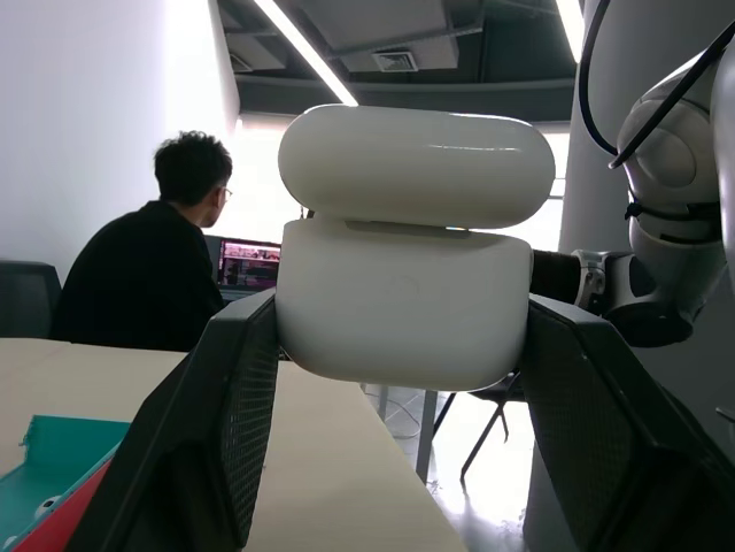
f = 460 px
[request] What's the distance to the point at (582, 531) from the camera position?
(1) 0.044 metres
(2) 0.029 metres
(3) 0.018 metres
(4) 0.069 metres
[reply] 4
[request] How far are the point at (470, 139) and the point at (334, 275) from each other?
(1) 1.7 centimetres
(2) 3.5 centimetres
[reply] 2
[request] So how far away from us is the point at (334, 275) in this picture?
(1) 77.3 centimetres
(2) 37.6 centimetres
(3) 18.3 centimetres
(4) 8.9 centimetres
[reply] 4
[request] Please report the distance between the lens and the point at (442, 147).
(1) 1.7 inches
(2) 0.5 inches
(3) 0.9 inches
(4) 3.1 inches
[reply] 4
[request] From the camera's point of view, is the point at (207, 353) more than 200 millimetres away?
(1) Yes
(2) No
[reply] 2
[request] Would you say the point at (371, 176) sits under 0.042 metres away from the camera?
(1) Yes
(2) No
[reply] 2
